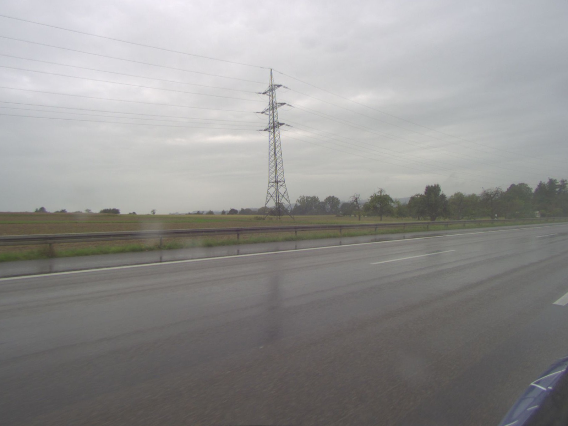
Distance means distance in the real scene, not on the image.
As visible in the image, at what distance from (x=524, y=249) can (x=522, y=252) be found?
0.84m

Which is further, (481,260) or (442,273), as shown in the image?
(481,260)

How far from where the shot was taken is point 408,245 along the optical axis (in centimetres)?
1531

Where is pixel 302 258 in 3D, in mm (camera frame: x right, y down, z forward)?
(545, 1347, 10865)

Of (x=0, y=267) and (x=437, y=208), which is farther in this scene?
(x=437, y=208)

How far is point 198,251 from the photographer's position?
12.6 metres

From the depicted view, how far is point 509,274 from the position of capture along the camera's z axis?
8.59 metres

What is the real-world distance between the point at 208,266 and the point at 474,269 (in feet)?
22.1

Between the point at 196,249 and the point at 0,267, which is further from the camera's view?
the point at 196,249

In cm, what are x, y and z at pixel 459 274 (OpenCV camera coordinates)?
(400, 135, 839)

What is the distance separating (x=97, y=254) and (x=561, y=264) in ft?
46.3

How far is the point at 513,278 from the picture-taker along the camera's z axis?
7984mm

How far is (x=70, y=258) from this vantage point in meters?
10.6

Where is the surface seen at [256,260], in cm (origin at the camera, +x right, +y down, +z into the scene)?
(-85, 136, 1057)

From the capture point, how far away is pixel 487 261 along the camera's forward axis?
1069 centimetres

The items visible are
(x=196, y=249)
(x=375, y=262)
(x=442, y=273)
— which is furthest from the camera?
(x=196, y=249)

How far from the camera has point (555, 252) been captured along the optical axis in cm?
1285

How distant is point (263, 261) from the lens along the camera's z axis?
33.5ft

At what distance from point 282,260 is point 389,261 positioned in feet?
10.1

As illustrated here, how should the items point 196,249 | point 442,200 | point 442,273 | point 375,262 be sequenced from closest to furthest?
point 442,273 → point 375,262 → point 196,249 → point 442,200

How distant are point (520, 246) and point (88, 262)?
1705 cm

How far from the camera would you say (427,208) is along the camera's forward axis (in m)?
71.8

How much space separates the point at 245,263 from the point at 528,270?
7.10 metres
